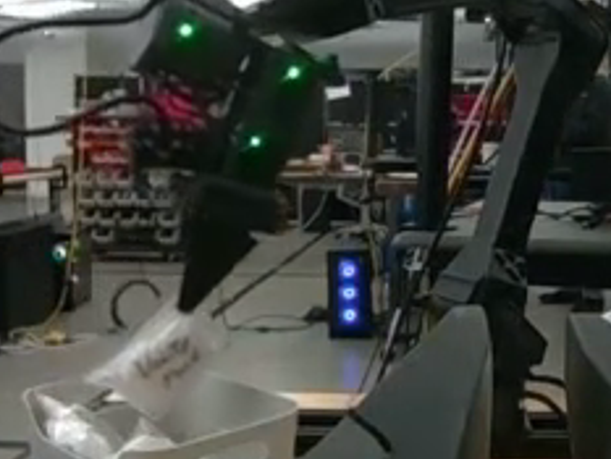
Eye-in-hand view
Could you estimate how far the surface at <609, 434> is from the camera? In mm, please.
81mm from the camera.

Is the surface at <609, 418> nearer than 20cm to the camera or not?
Yes.

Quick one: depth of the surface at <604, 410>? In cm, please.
The depth is 8.3cm.

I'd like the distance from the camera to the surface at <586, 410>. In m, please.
Looks like 0.090m.

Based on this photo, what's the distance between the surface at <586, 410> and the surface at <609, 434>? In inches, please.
Roughly 0.3in in a straight line.

